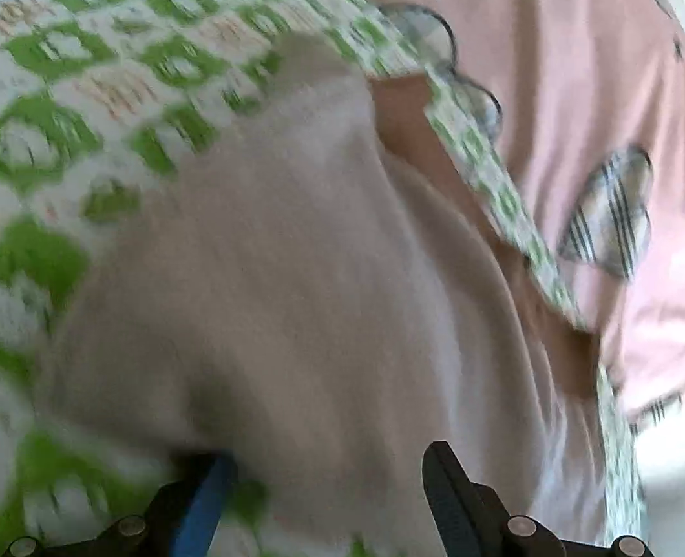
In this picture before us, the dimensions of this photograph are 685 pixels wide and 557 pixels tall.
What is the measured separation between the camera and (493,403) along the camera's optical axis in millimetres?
191

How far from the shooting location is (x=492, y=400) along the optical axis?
19.1 cm

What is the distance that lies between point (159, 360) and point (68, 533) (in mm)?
50

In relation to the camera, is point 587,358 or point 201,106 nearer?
point 201,106

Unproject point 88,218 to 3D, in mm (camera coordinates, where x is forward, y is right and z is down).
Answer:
(102, -75, -21)

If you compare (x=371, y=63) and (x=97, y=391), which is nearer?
(x=97, y=391)

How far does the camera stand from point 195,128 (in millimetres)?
152

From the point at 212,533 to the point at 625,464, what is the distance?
77.7 cm

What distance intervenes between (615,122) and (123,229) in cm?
53.2

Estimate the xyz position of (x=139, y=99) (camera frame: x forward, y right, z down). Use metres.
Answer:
(0.136, -0.080, -0.076)

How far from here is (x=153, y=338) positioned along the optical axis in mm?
90

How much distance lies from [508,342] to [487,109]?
1.137ft

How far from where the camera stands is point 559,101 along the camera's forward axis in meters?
0.40

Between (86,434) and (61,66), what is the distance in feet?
0.45

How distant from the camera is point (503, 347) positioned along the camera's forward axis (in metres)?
0.20

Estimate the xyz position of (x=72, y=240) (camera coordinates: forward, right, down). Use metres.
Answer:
(0.095, -0.076, -0.014)

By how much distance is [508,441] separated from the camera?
0.616 ft

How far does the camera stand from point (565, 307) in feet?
1.67

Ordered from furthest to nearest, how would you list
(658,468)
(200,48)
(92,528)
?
1. (658,468)
2. (200,48)
3. (92,528)

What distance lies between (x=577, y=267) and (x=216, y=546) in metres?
0.60

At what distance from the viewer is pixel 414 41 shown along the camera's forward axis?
400 mm

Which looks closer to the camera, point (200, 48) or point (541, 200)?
point (200, 48)

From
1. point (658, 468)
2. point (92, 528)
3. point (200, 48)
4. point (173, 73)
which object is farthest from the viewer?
point (658, 468)
